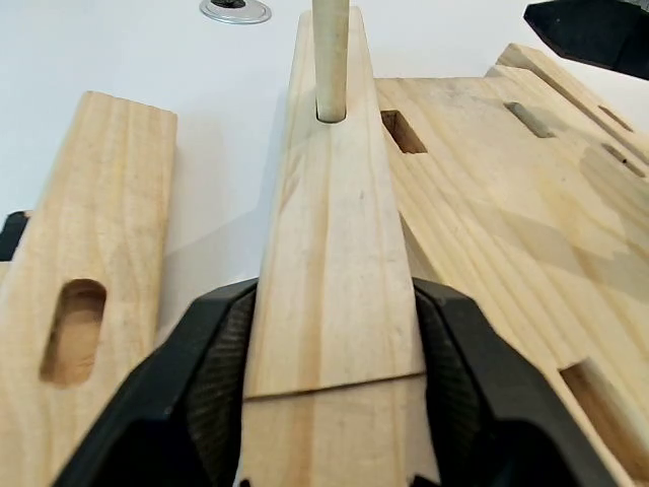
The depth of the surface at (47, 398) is 7.4 centimeters.
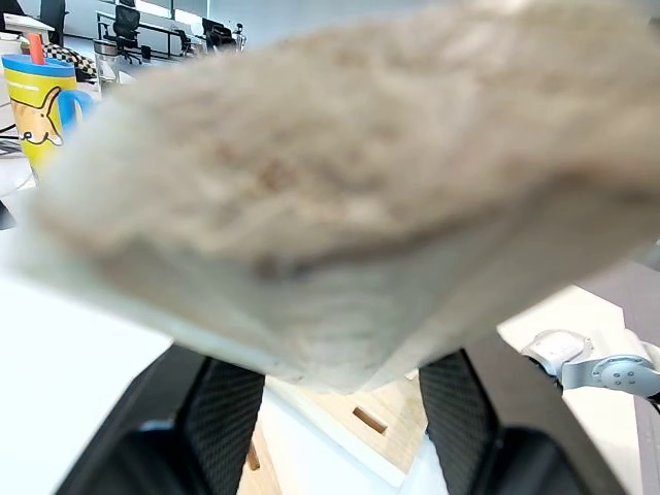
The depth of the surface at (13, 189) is 52.3 centimeters.
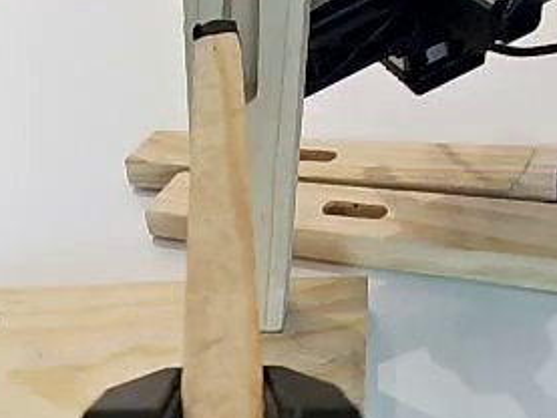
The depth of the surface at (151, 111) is 44.7 centimeters.
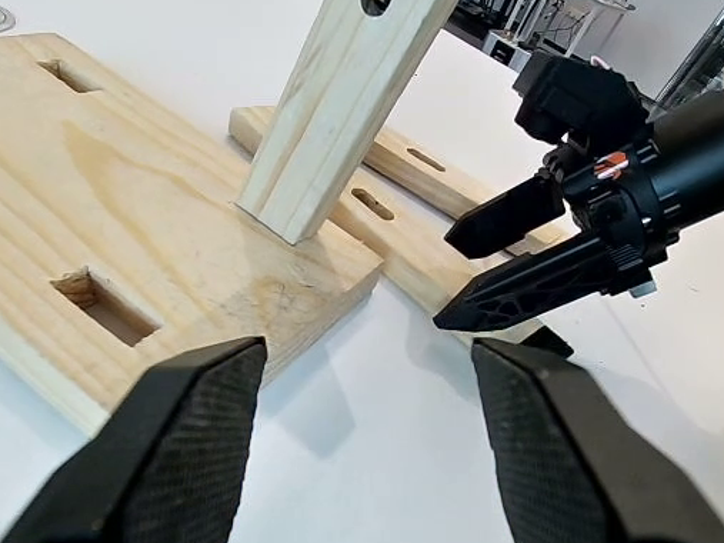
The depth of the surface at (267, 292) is 17.2 centimeters.
